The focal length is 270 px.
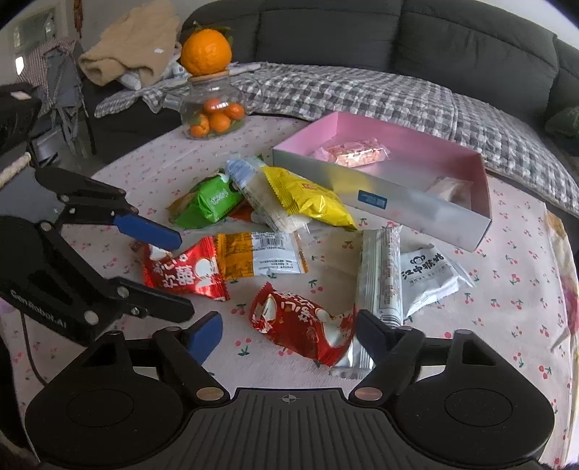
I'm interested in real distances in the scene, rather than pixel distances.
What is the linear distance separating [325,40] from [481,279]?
0.976 metres

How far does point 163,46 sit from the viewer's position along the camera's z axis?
31.57 inches

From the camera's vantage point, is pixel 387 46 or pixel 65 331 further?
pixel 387 46

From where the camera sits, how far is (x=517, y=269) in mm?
215

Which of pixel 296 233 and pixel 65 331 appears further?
pixel 296 233

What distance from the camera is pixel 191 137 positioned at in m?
0.473

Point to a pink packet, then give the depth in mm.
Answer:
[358, 152], 332 mm

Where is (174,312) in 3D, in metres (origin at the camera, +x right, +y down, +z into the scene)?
(-0.069, 0.037, 0.148)

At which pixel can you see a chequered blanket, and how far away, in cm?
(362, 90), 44.4 cm

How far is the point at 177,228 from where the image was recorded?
0.905ft

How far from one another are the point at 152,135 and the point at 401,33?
931mm

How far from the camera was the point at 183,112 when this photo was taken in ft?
1.475

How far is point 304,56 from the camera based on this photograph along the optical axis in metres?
0.828

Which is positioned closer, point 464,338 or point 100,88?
point 464,338

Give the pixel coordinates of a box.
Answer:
[416, 210]

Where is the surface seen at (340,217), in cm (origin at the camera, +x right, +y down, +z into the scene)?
(4.7, -2.9, 24.6)

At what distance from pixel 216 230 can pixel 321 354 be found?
0.577 ft

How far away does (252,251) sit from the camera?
0.736 ft

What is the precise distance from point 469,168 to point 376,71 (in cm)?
59.2

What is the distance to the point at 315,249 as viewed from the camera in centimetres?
24.3
